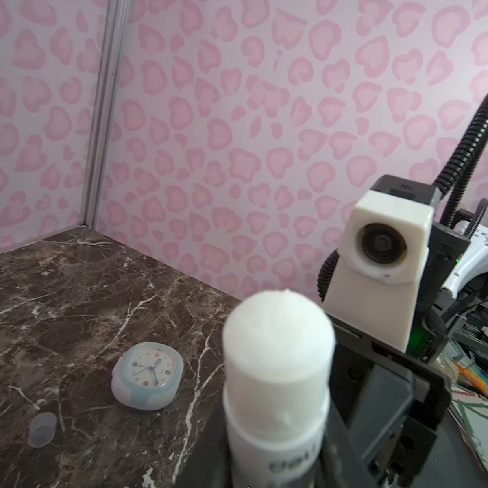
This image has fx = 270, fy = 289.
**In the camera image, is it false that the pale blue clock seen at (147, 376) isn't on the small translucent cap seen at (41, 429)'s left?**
no

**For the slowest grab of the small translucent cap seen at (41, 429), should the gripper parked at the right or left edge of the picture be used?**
right

